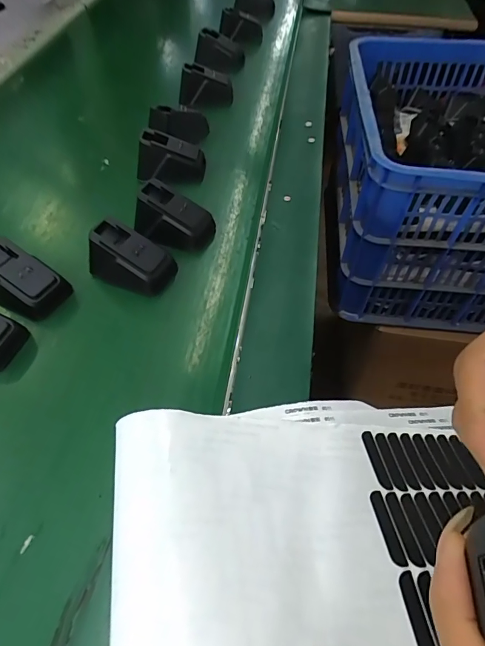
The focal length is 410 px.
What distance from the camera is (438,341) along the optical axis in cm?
69.2

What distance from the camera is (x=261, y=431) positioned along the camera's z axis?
239 mm

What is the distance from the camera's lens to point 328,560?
19.4cm

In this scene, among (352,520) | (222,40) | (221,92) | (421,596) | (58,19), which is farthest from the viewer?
(58,19)

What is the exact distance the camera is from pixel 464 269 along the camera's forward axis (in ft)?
1.99

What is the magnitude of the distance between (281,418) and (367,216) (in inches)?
15.56

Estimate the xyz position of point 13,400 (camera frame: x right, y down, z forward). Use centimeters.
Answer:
(-15.9, 5.4, 28.1)

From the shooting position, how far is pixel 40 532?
0.749 feet

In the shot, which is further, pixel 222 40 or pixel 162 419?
pixel 222 40

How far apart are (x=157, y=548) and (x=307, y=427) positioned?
0.11 m

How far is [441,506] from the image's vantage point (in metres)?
0.23

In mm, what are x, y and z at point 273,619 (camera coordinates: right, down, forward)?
(13, 124, 170)

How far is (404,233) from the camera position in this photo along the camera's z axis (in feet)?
1.85

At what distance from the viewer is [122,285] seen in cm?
33.5

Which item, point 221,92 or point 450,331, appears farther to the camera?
point 450,331

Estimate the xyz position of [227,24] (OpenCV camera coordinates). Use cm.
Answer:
(-2.5, -49.5, 67.1)

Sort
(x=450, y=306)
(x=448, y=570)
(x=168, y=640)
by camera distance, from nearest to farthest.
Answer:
(x=448, y=570), (x=168, y=640), (x=450, y=306)

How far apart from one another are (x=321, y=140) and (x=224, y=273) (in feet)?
0.74

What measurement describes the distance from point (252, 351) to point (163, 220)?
0.466ft

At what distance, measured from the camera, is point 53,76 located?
0.93 metres

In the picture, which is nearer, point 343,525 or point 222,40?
point 343,525

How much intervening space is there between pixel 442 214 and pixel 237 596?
0.51 m

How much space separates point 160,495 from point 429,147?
65.1 cm
